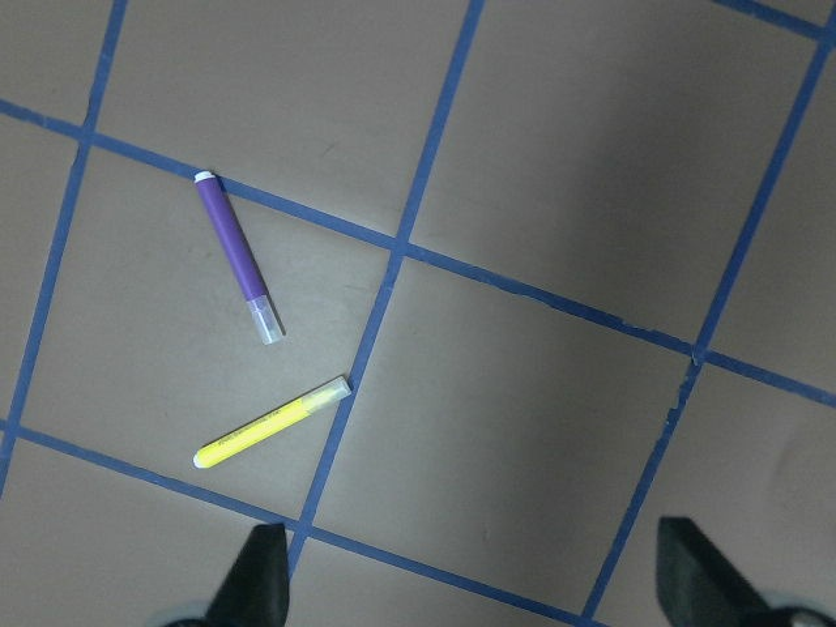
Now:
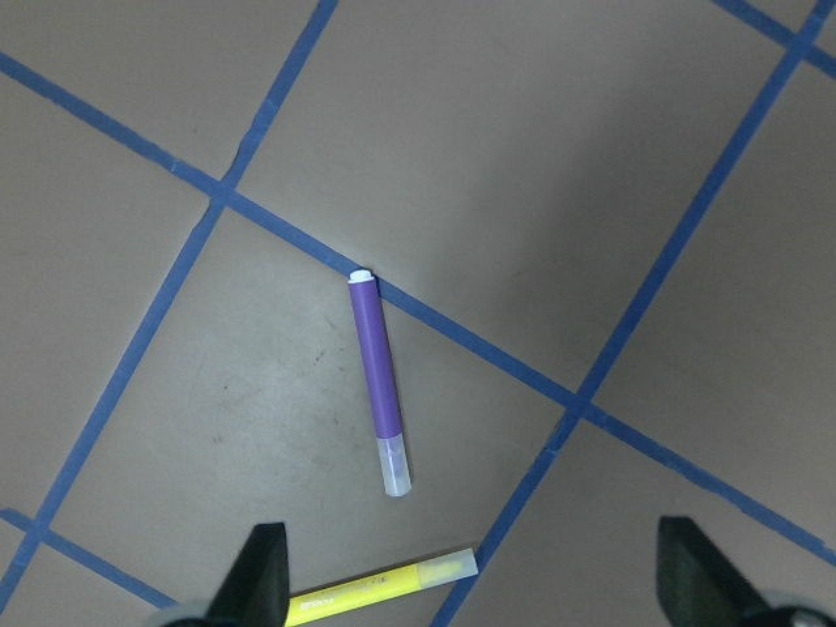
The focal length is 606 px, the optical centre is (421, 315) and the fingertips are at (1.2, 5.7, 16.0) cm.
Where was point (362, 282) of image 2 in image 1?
[203, 180]
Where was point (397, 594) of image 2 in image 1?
[292, 423]
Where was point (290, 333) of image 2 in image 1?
[164, 234]
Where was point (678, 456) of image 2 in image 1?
[488, 271]
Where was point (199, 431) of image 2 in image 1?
[115, 325]
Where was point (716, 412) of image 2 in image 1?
[509, 229]
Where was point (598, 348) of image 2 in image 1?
[404, 197]
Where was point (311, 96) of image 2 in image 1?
[134, 44]
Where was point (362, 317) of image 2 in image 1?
[211, 208]
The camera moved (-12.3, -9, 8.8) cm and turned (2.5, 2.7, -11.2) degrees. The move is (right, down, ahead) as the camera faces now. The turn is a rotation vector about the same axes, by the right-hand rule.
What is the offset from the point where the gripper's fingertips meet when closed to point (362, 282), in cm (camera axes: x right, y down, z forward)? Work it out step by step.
Match in image 1: (203, 180)
Lens distortion: small
Corrected for the turn = (203, 180) rotated by (-2.5, -2.7, 11.2) degrees = (201, 163)
Shift in x = 201 - 362 = -161 px
Pixels from centre = 201 - 421 = -220 px
Depth = (focal length × move right - pixels from centre × move ahead) / shift = (606 × (-12.3) - (-220) × 8.8) / (-161) = (-7453.8 - (-1936)) / (-161) = -5517.8 / (-161) = 34.3 cm
Right of the camera = (x - centre x) × depth / focal length = (362 - 421) × 34.3 / 606 = -3.3 cm
Down from the camera = (y - centre y) × depth / focal length = (282 - 315) × 34.3 / 606 = -1.9 cm
Offset = (right, down, depth) - fingertips = (-3.3, -1.9, 34.3) - (1.2, 5.7, 16.0) = (-4.5, -7.6, 18.3) cm
Would closing now pinch that exact spot? no
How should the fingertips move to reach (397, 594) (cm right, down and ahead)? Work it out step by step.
Match in image 1: (292, 423)
Lens distortion: small
Corrected for the turn = (292, 423) rotated by (-2.5, -2.7, 11.2) degrees = (239, 421)
Shift in y = 421 - 594 = -173 px
Pixels from centre = 421 - 315 = 106 px
Depth = (focal length × move down - pixels from centre × move ahead) / shift = (606 × (-9) - 106 × 8.8) / (-173) = (-5454 - 932.8) / (-173) = -6386.8 / (-173) = 36.9 cm
Right of the camera = (x - centre x) × depth / focal length = (397 - 421) × 36.9 / 606 = -1.5 cm
Down from the camera = (y - centre y) × depth / focal length = (594 - 315) × 36.9 / 606 = 17.0 cm
Offset = (right, down, depth) - fingertips = (-1.5, 17.0, 36.9) - (1.2, 5.7, 16.0) = (-2.7, 11.3, 20.9) cm
Would closing now pinch that exact spot? no
